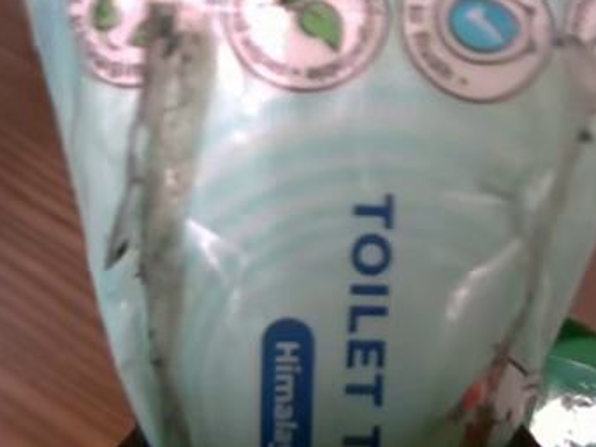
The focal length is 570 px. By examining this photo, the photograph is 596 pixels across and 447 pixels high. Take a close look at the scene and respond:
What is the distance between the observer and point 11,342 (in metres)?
0.26

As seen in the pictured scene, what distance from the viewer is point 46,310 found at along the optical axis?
0.838 feet

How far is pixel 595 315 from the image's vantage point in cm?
29.0

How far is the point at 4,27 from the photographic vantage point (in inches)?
9.40

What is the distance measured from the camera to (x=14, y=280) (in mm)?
252

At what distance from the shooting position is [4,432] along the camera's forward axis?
260 millimetres

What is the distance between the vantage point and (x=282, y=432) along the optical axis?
0.208ft

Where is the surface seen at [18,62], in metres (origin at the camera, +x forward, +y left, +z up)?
(0.241, 0.116, 0.067)

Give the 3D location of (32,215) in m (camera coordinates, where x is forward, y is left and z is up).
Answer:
(0.250, 0.113, 0.004)

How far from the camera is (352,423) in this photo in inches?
2.49

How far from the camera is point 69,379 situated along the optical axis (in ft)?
0.85
